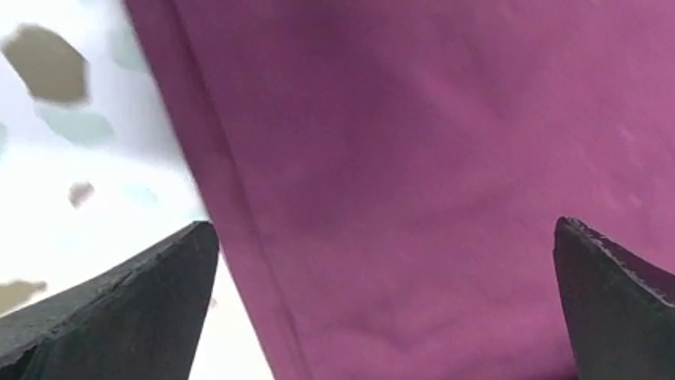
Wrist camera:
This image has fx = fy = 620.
The gripper tips — how far from the purple cloth seen at (625,19)?
Answer:
4 inches
